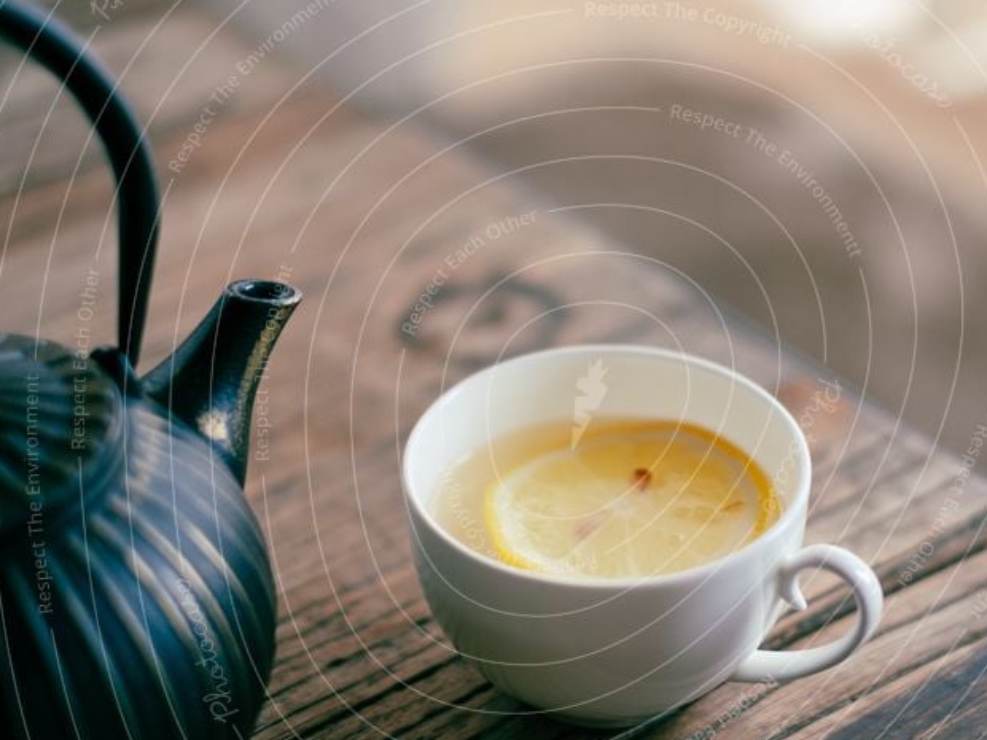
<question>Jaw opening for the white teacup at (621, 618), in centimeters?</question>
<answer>The white teacup at (621, 618) is approximately 11.0cm in width.</answer>
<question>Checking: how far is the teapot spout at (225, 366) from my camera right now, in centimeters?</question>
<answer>Along the camera's viewing axis, the teapot spout at (225, 366) is 48.7cm out.</answer>
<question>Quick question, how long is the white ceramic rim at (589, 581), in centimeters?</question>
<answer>In the real world, the longest dimension of the white ceramic rim at (589, 581) is about 9.1cm.</answer>
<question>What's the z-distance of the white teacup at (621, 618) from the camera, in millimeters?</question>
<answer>Measured from the camera, the white teacup at (621, 618) is 453mm away.</answer>
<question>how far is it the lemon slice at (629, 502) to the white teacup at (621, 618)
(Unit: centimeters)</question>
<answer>Going straight from the lemon slice at (629, 502) to the white teacup at (621, 618) covers 5.2cm.</answer>
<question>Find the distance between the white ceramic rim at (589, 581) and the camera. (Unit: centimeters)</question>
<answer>The camera is separated from the white ceramic rim at (589, 581) by 44.9cm.</answer>
